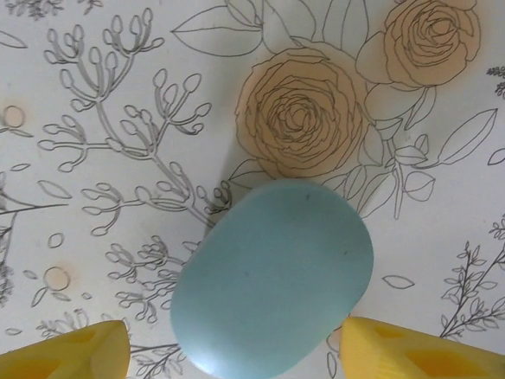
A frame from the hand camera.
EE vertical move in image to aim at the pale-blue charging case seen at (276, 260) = Up.
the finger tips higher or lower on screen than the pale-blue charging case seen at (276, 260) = Lower.
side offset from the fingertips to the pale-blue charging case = Right 0.9 cm.
